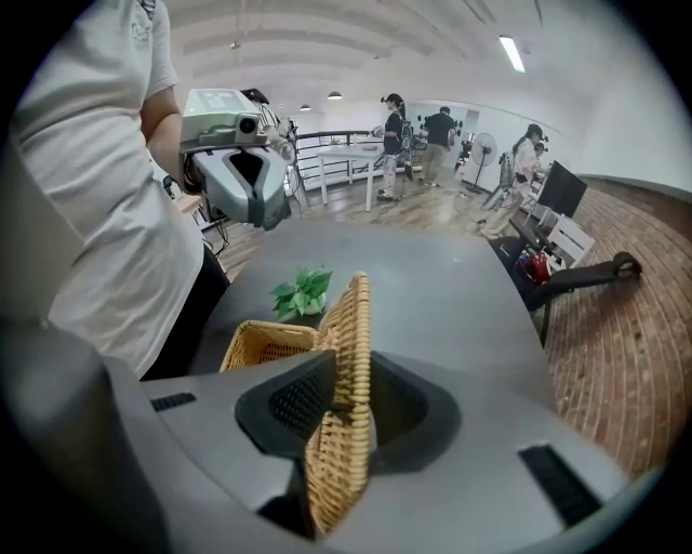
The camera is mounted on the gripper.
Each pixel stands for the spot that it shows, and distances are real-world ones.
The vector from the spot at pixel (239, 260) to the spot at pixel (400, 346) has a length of 2.033 m.
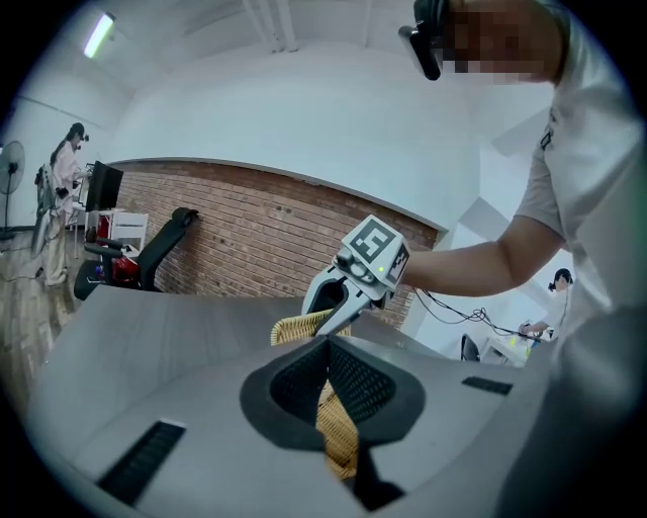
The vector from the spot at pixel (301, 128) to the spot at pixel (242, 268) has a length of 1.070 m.
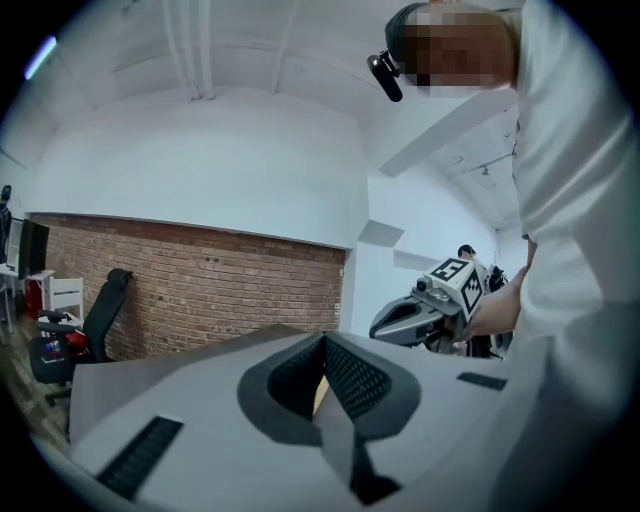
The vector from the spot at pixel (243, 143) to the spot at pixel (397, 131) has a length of 1.285 m.
